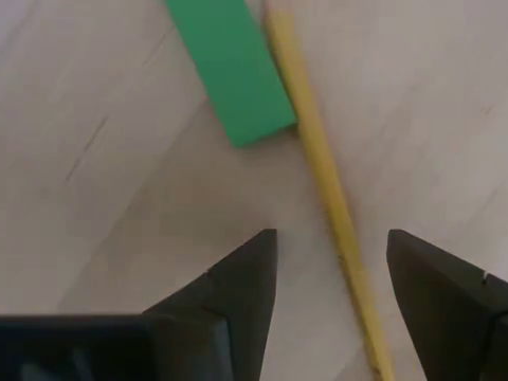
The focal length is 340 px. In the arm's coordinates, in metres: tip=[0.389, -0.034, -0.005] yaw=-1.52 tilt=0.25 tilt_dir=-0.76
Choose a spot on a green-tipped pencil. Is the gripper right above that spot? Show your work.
Green-tipped pencil: pixel (326, 181)
Going straight down, the gripper lands at: (324, 243)
Error right in the picture ≈ -0.001 m
Error up in the picture ≈ 0.021 m
Picture right, in the arm's axes = (cos(yaw), sin(yaw)) = (cos(-1.52), sin(-1.52)) = (0.051, -0.999)
Picture up, in the arm's axes = (-sin(yaw), cos(yaw)) = (0.999, 0.051)
Move = error right * picture right + error up * picture up = -0.001 * (0.051, -0.999) + 0.021 * (0.999, 0.051) = (0.021, 0.002) m
Goal = tip + move = (0.389, -0.034) + (0.021, 0.002) = (0.410, -0.032) m
Length of the move = sqrt(0.021^2 + 0.002^2) = 0.021 m
Lined up (within 0.02 m)? 0.021 >= 0.02, so no
